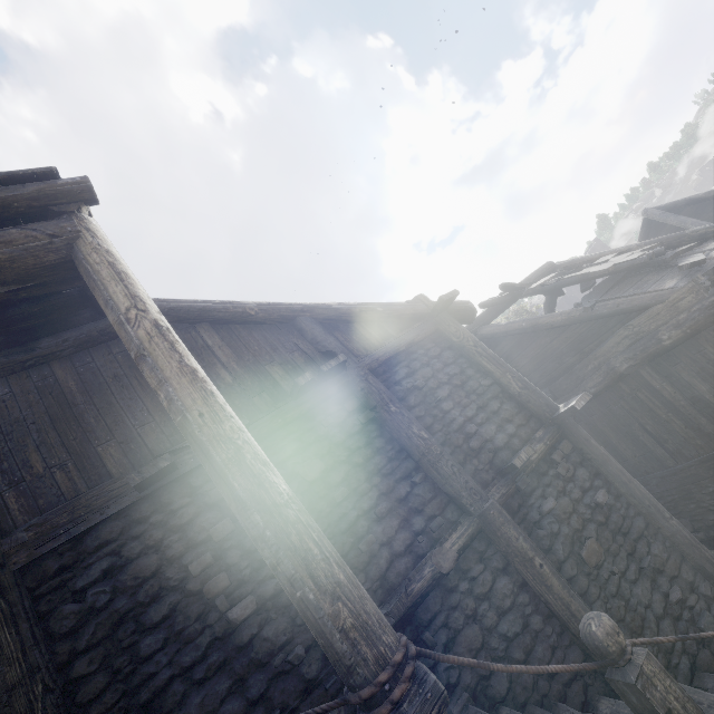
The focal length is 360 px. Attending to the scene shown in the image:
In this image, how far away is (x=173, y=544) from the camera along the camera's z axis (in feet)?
13.7

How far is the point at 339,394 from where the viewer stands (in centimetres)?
586

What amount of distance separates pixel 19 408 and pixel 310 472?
385 cm

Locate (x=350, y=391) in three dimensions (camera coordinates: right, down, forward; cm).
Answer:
(-10, 56, 593)

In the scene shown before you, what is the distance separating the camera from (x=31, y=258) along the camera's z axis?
3.42 m

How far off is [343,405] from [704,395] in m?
7.16

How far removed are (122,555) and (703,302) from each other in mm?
9891

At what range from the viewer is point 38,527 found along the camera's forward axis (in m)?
3.95

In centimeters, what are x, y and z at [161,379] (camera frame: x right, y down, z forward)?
(-165, 19, 300)

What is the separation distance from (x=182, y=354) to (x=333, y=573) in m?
2.17

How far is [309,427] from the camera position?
542 centimetres

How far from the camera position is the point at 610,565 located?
517 centimetres

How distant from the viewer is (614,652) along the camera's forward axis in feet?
8.61

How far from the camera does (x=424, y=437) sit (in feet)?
18.1

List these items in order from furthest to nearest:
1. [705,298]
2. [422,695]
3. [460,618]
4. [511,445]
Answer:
1. [705,298]
2. [511,445]
3. [460,618]
4. [422,695]

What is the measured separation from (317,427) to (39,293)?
403 centimetres

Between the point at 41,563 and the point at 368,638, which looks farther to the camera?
the point at 41,563

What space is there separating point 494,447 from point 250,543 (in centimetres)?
395

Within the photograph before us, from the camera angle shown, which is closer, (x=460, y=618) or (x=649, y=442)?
(x=460, y=618)

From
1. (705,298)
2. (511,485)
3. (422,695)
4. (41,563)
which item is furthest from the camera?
(705,298)

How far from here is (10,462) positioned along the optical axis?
4.26 m

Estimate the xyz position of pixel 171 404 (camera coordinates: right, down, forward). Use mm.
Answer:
(-1526, 390, 2934)
